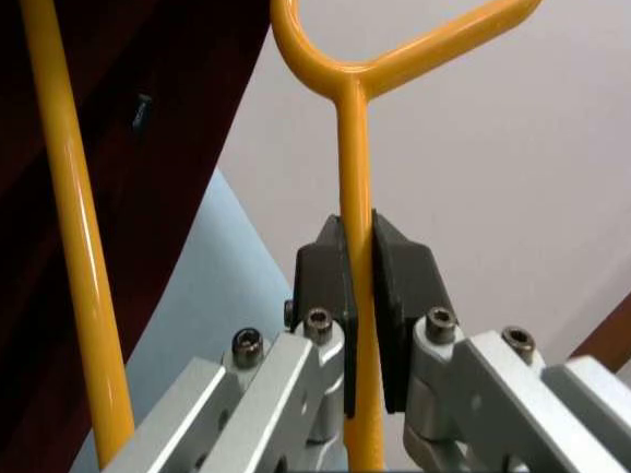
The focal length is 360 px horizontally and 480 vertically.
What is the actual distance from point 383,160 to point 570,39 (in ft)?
1.308

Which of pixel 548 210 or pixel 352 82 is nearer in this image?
pixel 352 82

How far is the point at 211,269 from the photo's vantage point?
557 mm

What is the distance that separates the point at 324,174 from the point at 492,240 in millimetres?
337

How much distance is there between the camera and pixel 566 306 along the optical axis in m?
0.677

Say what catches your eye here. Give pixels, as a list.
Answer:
- yellow rod [356, 252]

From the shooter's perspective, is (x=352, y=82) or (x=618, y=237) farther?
(x=618, y=237)

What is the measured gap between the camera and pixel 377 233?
122 millimetres

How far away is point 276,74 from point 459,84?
34.4 centimetres

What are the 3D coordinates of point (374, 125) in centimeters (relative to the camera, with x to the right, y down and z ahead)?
(11.0, -15.4, 65.5)

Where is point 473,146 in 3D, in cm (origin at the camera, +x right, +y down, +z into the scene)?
(30.0, -12.8, 66.7)

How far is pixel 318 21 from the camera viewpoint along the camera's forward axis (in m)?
0.635

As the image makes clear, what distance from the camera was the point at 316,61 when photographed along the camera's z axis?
13.7 centimetres

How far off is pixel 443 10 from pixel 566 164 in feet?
1.066

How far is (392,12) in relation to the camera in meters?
0.631

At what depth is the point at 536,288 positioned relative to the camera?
675mm

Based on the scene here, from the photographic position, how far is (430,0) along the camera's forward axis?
0.631 meters
